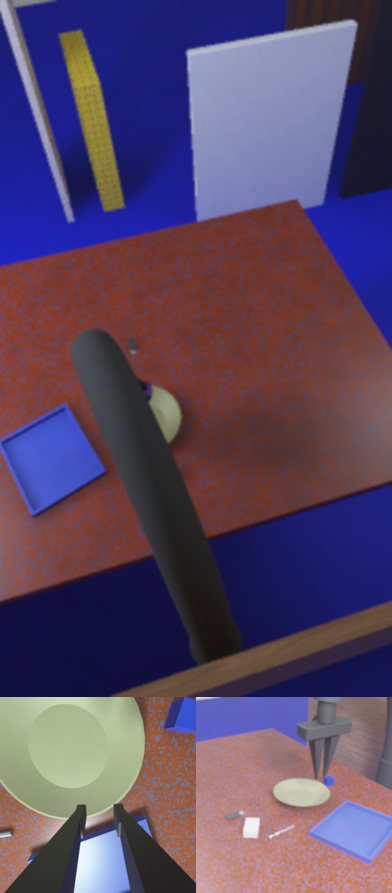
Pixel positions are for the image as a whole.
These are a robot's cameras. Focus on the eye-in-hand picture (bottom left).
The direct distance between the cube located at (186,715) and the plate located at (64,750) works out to 13.3cm.
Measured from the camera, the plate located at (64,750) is 16.3cm away.
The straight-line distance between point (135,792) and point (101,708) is 11.1cm.
